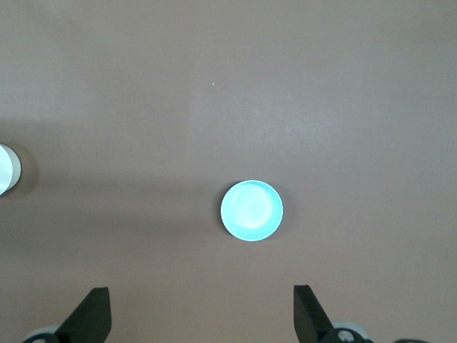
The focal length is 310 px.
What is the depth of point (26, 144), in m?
0.637
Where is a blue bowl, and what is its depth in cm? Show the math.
Pixel: (251, 208)
Edges: (221, 210), (282, 210)
Span in the image = 282 - 221 = 61 px
Real span ≈ 12.0 cm
Distance = focal length * real span / span in the image = 310 * 12.0 / 61 = 61.0 cm
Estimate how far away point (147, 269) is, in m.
0.659
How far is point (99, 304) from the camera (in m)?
0.136
